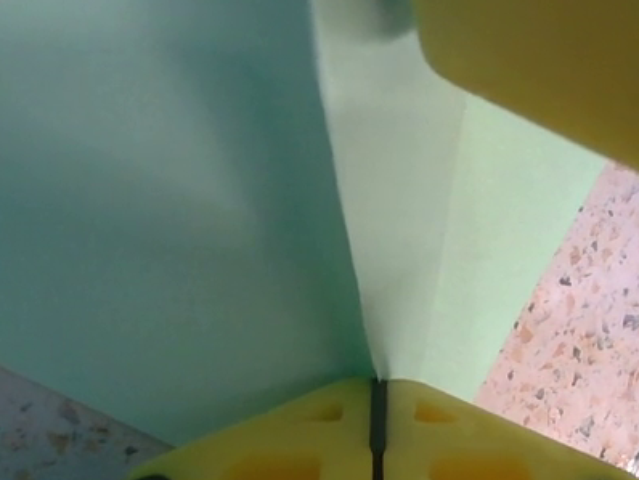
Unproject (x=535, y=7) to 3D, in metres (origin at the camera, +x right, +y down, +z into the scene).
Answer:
(0.016, -0.018, 0.045)

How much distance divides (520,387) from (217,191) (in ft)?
0.218

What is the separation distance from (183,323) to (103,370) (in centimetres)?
1.1

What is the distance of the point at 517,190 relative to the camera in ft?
0.345

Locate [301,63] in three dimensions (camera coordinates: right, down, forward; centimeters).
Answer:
(-0.3, -2.4, 8.4)

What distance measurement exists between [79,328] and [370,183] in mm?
43

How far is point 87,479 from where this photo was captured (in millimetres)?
83

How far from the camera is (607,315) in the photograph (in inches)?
4.70

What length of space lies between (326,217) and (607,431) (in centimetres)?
7.8

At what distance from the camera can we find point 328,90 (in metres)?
0.087

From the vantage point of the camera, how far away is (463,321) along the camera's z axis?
0.342 feet

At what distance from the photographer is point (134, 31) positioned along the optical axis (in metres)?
0.075

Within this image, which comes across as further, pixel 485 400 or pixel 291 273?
pixel 485 400

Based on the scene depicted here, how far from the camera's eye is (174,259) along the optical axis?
3.23 inches

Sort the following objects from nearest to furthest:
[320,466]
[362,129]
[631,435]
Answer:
[320,466] → [362,129] → [631,435]

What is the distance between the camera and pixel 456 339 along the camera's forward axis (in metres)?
0.104

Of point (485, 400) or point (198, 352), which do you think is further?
point (485, 400)
